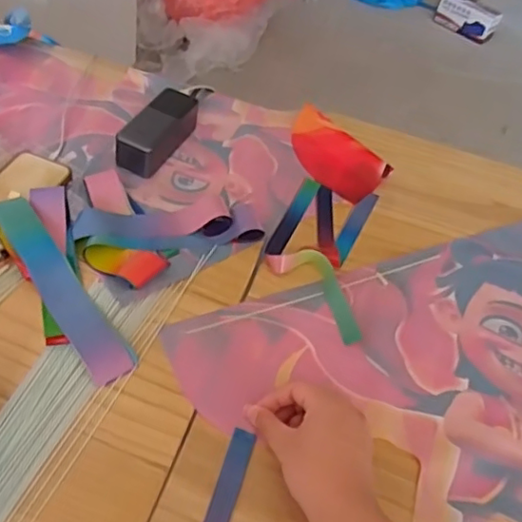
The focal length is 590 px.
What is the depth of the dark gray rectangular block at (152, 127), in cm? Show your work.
Edge pixels: (199, 89), (124, 170)
Real size ≈ 14.6 cm
Apparent size = sqrt((199 - 124)^2 + (170 - 89)^2) = 110 px
Distance = focal length * real size / apparent size = 590 * 14.6 / 110 = 78.3 cm
